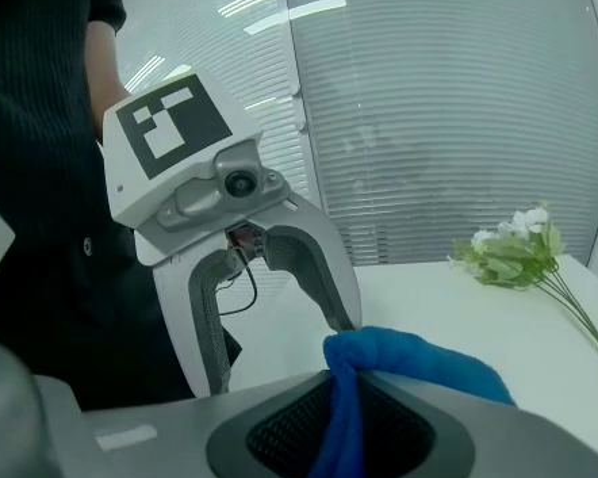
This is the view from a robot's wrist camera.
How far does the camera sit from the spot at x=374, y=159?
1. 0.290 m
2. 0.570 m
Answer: 2
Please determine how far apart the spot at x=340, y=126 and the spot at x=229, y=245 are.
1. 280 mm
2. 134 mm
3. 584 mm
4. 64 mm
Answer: 3
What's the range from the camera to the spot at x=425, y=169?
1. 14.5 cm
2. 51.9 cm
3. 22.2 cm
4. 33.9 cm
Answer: 2
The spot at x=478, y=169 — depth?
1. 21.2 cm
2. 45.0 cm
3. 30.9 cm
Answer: 2
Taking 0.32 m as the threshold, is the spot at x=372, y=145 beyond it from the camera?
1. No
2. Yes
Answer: 2
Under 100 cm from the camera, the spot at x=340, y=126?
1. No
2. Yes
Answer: 2
